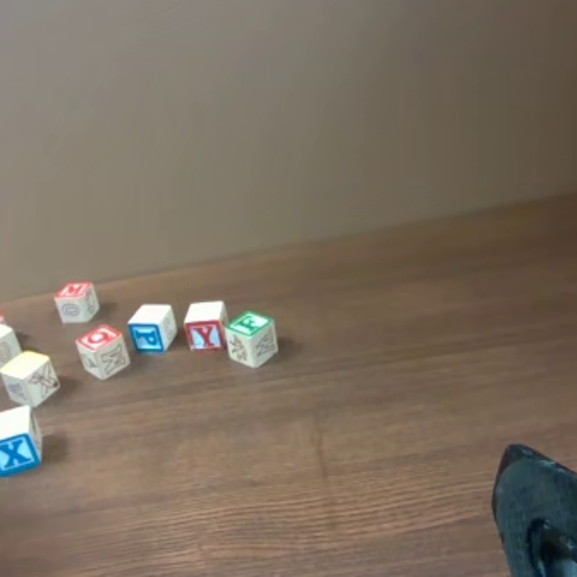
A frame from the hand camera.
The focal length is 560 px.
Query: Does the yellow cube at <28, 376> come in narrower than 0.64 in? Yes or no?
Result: No
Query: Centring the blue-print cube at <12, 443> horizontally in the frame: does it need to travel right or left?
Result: right
